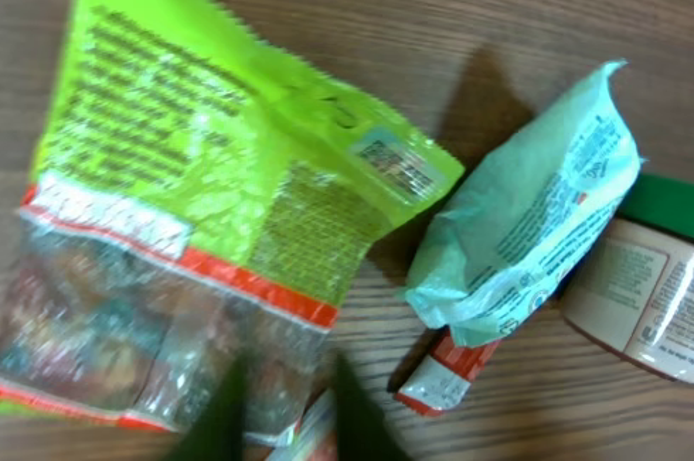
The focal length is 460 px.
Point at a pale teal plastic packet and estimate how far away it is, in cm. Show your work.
Pixel: (513, 232)
Opposite edges: (432, 327), (615, 109)
Span in the image = sqrt((615 - 432)^2 + (327 - 109)^2) = 285 px
Real span: about 11.4 cm
Distance = focal length * real span / span in the image = 460 * 11.4 / 285 = 18.4 cm
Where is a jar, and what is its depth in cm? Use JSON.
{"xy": [655, 290], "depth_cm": 20.1}
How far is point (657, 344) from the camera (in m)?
0.20
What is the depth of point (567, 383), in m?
0.29
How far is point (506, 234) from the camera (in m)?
0.19
